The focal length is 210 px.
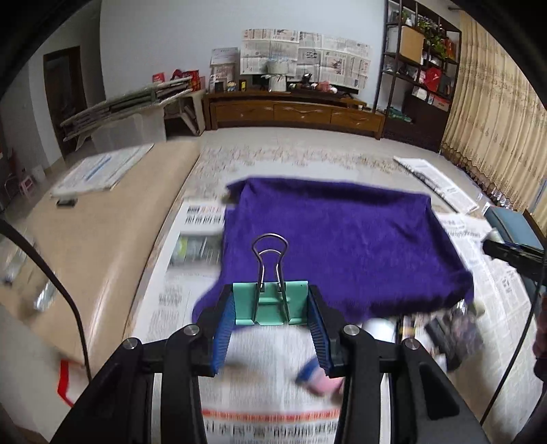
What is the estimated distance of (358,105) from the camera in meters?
1.76

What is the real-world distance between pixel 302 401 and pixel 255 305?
122mm

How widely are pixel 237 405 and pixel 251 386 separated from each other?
24 millimetres

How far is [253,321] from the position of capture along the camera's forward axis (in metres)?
0.11

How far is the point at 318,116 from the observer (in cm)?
176.1

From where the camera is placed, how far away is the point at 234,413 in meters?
0.14

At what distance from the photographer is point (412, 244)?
0.898ft

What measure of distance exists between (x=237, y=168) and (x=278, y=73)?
5.704 ft

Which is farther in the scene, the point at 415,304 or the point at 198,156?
the point at 198,156

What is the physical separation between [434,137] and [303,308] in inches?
118.81

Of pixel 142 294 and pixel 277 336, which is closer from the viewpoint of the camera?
pixel 277 336

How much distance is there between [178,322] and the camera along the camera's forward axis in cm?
19.6

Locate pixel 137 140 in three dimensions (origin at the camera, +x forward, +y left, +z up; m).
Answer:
(1.053, 0.860, 0.630)

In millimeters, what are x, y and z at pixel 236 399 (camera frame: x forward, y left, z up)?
(146, 30, -145)

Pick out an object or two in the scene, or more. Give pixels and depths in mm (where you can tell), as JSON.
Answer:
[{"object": "green binder clip", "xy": [269, 302], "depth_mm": 110}, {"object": "thin black cable", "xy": [64, 293]}]

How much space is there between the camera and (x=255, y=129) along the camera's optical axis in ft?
5.98

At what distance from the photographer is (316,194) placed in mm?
331
